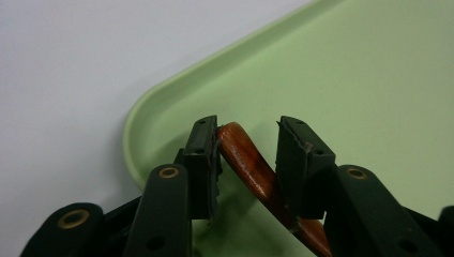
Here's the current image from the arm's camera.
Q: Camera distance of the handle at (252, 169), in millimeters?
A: approximately 91 millimeters
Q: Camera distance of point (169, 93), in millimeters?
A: approximately 120 millimeters
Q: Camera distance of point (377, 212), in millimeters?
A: approximately 54 millimeters
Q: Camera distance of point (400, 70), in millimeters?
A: approximately 177 millimeters
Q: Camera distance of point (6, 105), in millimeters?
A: approximately 112 millimeters
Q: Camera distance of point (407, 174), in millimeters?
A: approximately 132 millimeters
